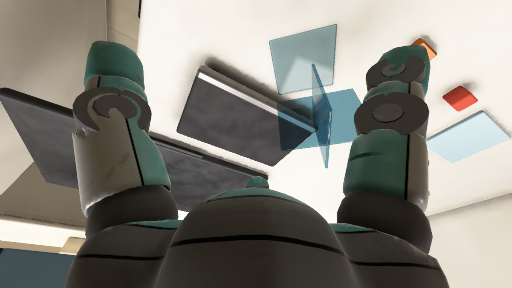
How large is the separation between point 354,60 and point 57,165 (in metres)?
0.665

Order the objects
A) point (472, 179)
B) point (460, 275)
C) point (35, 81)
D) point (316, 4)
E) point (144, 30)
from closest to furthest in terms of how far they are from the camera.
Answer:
1. point (316, 4)
2. point (144, 30)
3. point (472, 179)
4. point (460, 275)
5. point (35, 81)

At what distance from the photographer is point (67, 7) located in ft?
2.124

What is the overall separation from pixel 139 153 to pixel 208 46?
0.780 feet

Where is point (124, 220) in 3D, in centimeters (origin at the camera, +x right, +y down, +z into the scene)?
(-3.6, 2.1, 5.0)

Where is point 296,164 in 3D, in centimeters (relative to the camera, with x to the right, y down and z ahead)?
(10.0, 5.0, 45.9)

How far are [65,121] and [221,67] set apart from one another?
309mm

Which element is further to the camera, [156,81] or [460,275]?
[460,275]

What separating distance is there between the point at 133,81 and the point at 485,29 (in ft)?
1.276

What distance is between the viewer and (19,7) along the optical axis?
501 mm

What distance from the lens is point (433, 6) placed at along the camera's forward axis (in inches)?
8.52

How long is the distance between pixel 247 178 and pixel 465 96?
418 millimetres

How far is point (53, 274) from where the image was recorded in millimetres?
417

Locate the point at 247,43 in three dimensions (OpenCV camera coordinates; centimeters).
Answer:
(-1.1, -13.5, 25.1)

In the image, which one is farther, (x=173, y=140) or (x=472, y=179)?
(x=472, y=179)

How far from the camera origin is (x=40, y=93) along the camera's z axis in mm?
677

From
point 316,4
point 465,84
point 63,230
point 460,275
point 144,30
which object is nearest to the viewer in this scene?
point 316,4

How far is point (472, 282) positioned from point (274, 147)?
0.741 m

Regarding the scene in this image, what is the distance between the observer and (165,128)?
375 mm

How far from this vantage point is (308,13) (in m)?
0.224

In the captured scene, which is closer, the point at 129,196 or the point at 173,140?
the point at 129,196

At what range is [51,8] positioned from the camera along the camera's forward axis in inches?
23.27

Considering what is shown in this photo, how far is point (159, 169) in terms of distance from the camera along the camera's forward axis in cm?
6.5
